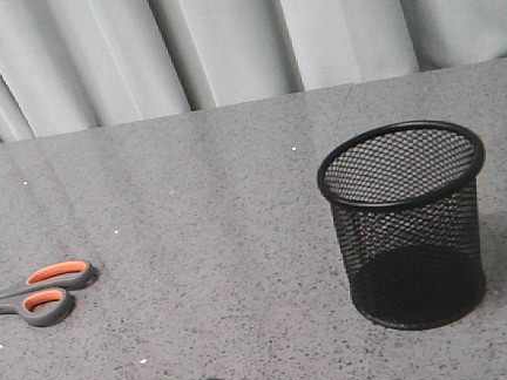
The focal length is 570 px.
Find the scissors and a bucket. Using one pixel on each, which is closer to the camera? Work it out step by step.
Scissors: at (8, 300), depth ≈ 52.5 cm
Bucket: at (410, 228), depth ≈ 30.2 cm
Compare the depths: 30.2 < 52.5
Answer: bucket
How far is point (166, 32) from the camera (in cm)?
72.5
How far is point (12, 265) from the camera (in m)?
0.59
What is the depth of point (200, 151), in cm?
65.4
